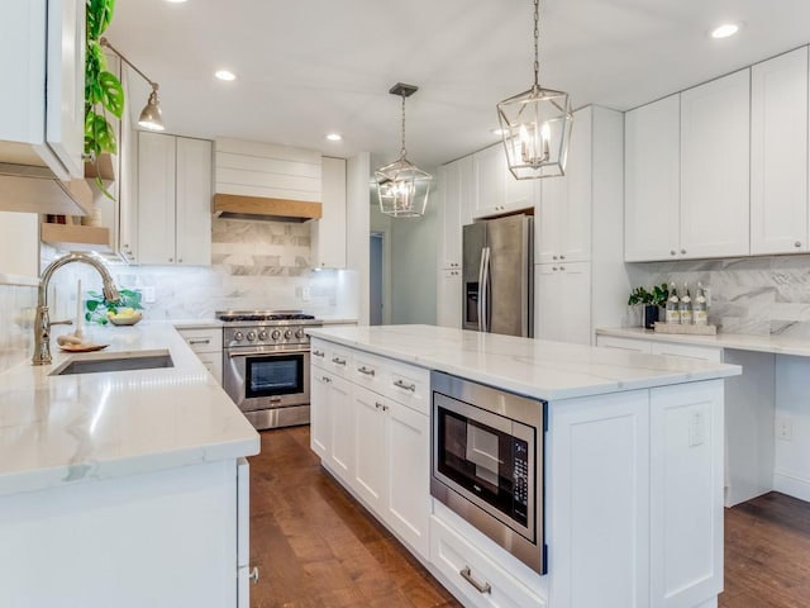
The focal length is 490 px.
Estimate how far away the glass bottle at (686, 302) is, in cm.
342.6
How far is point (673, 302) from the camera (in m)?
3.486
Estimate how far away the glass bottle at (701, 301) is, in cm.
332.2
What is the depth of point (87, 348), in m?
2.171
